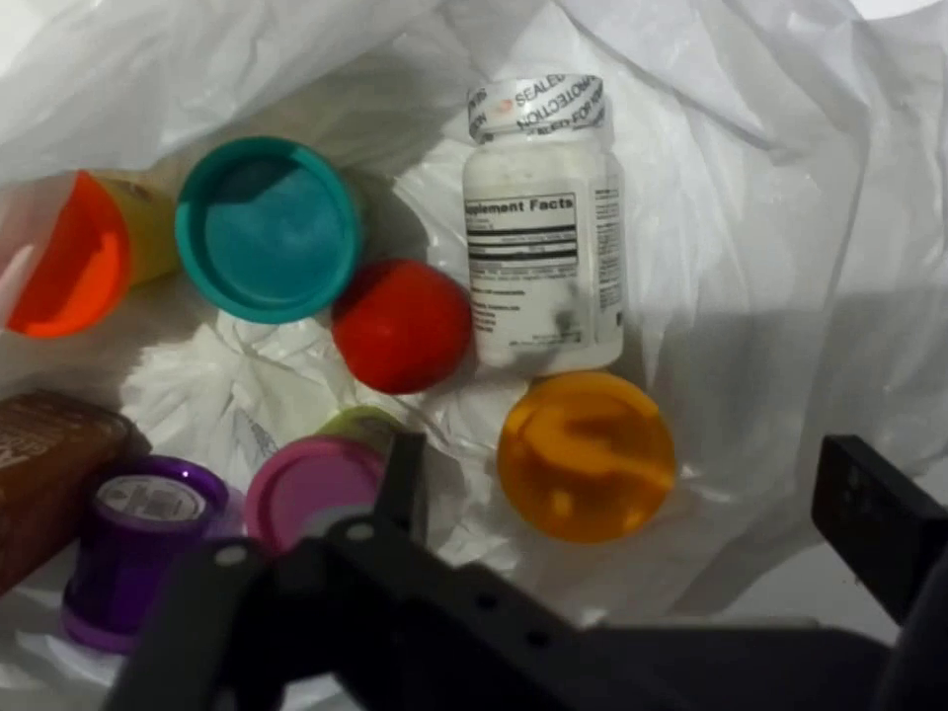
Question: If this photo were rotated 180 degrees, would the teal lid seen at 268,228 end up right of centre?
Answer: yes

Question: Which side of centre, left or right, is the only one the teal lid seen at 268,228 is present in?
Answer: left

